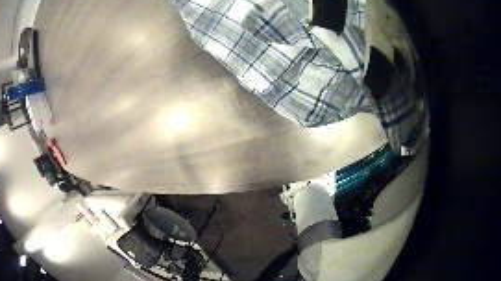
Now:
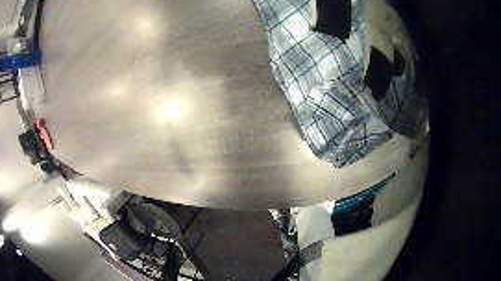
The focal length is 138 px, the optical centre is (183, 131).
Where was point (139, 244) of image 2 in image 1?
[156, 249]
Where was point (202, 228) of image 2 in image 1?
[220, 230]
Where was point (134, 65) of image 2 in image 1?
[114, 80]
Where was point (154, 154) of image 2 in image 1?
[141, 150]
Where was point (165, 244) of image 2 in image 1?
[183, 248]
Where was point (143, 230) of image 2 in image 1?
[160, 235]
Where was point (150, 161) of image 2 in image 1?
[140, 157]
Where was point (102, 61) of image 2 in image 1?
[93, 81]
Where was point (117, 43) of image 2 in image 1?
[101, 65]
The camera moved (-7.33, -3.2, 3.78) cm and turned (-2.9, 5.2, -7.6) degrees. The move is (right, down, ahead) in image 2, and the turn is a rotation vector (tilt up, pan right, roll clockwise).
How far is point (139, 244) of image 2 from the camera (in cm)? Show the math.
In image 1: (156, 249)
Lens distortion: too large to triangulate
Estimated depth ≈ 105.2 cm
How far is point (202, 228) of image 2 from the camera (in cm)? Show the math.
In image 1: (220, 230)
Lens distortion: too large to triangulate
Estimated depth ≈ 151.7 cm
